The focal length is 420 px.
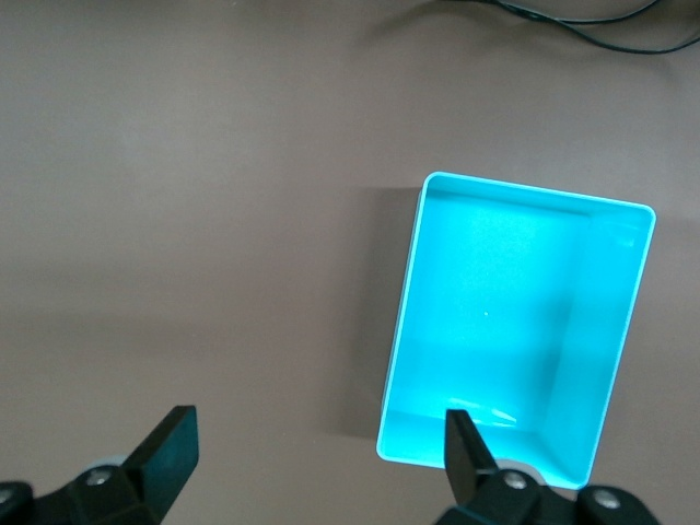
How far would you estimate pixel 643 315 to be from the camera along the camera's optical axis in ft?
1.799

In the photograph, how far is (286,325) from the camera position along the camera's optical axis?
0.561 metres

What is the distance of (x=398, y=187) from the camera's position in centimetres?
53.5

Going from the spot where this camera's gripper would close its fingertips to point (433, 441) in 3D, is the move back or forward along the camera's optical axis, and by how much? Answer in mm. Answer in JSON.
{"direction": "forward", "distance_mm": 352}

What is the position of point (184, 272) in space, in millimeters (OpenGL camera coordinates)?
(-221, -11, -555)

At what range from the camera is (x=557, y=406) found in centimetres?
54.3

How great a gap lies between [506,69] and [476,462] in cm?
51.9

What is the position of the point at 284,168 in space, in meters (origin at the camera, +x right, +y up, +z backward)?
(-0.086, 0.120, -0.535)

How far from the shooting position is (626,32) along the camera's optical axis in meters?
0.505

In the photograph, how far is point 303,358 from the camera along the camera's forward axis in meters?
0.566

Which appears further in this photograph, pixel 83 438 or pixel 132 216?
pixel 83 438

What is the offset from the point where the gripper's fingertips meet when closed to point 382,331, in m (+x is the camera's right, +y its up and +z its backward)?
(0.050, -0.030, -0.395)

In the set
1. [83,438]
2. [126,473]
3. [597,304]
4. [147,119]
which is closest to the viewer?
[126,473]

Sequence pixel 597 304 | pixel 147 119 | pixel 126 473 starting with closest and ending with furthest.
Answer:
pixel 126 473 → pixel 597 304 → pixel 147 119

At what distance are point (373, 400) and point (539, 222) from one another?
12.53 inches

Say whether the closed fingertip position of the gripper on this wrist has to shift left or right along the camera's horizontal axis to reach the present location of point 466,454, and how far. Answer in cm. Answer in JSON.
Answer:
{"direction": "right", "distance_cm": 4.3}

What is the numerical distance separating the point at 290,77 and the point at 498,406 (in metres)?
0.504

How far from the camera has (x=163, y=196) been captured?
543mm

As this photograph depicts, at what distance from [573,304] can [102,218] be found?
2.045 feet

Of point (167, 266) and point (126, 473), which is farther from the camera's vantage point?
point (167, 266)

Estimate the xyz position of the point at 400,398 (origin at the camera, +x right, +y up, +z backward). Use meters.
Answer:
(0.065, -0.180, -0.567)

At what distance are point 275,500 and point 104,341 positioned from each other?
323 mm

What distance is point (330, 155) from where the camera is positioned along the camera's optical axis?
53.2 centimetres

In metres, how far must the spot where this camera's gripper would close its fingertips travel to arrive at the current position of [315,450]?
0.464

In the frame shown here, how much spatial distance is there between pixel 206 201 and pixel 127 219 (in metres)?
0.108

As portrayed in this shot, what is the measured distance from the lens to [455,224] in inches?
21.12

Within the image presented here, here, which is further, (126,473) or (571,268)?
(571,268)
